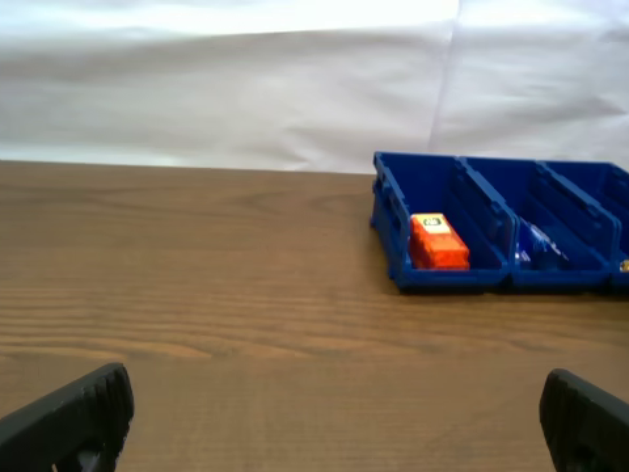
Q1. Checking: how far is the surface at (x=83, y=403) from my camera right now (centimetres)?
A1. It's roughly 8.5 centimetres from the lens.

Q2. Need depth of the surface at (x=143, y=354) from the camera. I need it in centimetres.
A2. 31.9 centimetres, roughly.

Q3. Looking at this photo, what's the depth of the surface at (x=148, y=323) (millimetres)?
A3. I'd estimate 346 millimetres.

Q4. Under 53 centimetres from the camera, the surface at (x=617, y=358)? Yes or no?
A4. yes

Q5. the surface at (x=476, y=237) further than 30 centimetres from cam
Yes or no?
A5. yes

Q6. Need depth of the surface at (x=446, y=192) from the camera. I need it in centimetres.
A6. Around 49.4 centimetres.

